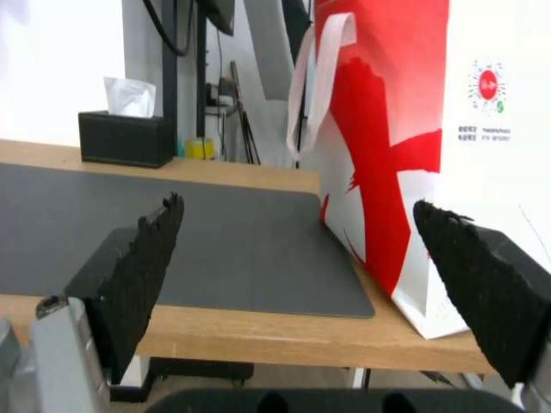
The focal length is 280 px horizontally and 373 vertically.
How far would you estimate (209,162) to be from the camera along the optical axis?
840 millimetres

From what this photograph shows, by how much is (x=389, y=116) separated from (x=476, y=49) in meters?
0.086

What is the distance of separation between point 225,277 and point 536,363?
0.990 feet

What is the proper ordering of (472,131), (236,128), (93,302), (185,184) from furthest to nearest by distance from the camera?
(236,128)
(185,184)
(472,131)
(93,302)

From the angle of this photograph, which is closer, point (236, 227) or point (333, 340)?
point (333, 340)

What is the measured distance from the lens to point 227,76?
2819 millimetres

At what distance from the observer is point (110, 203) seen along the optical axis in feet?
1.617

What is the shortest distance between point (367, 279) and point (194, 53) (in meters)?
1.377

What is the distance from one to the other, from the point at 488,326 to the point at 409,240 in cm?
21.1

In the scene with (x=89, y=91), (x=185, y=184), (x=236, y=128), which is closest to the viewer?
(x=185, y=184)

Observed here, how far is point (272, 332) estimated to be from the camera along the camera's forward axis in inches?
10.77

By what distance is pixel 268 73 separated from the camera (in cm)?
198.9

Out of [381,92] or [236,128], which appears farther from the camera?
[236,128]

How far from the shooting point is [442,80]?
255 millimetres

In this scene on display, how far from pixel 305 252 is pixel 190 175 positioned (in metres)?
0.400

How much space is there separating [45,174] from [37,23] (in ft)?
1.411

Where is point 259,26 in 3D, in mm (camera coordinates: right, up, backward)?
(-132, 912, -1828)

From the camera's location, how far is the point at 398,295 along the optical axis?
299 millimetres

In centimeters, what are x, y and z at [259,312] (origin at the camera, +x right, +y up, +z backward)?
(-2.1, -8.5, -29.4)

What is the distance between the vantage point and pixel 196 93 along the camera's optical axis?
1.477 meters

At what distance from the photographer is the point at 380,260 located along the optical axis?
317 millimetres

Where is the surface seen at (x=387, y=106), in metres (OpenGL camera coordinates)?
(0.112, 0.078, -0.284)
